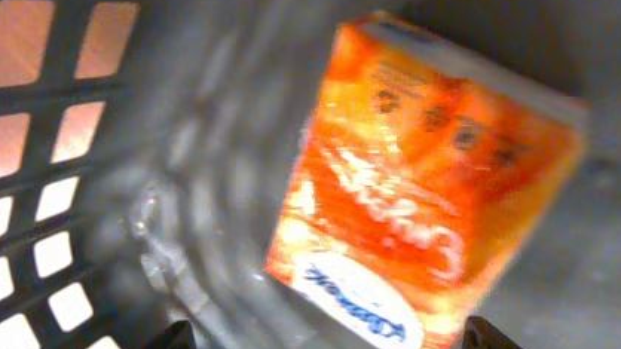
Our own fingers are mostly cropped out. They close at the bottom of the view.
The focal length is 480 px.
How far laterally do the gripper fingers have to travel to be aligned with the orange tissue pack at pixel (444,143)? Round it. right by 0.02 m
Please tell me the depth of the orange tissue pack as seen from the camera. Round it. 0.09 m
